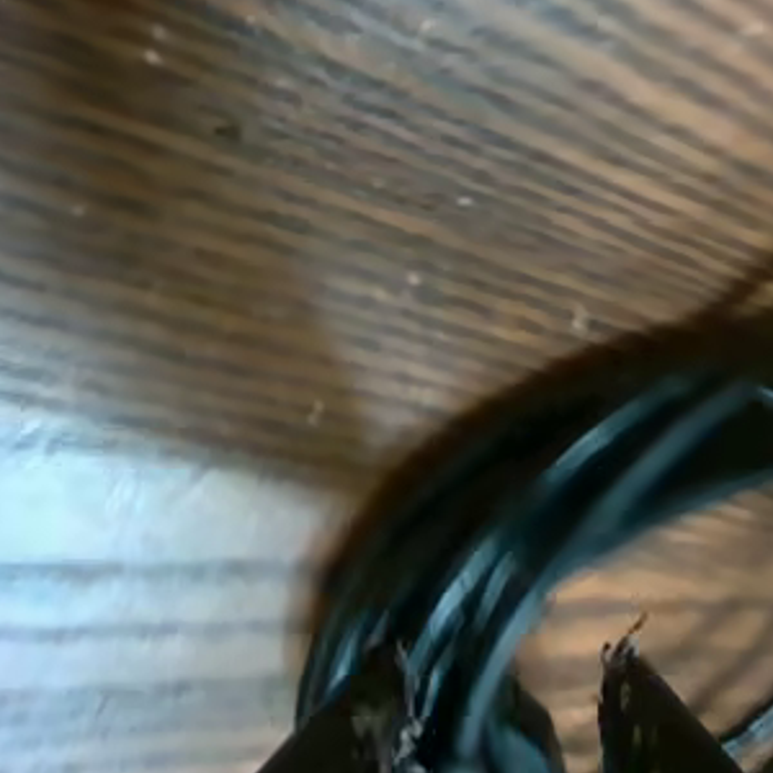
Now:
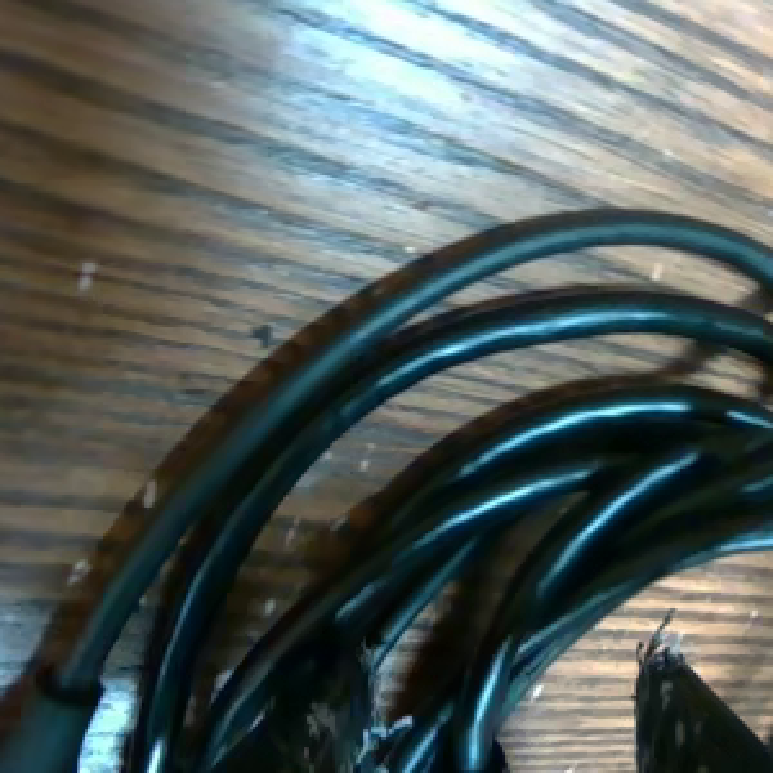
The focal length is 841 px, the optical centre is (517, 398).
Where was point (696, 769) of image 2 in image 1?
on the gripper
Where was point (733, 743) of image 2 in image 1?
on the gripper
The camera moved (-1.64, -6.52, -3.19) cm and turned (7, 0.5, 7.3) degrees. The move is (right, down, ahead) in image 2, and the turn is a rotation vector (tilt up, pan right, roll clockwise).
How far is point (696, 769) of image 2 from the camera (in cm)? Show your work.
Match in image 1: it moves with the camera, so can't triangulate
Depth by eye ≈ 6.9 cm
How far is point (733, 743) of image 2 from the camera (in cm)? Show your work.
Match in image 1: it moves with the camera, so can't triangulate
Depth by eye ≈ 7.1 cm
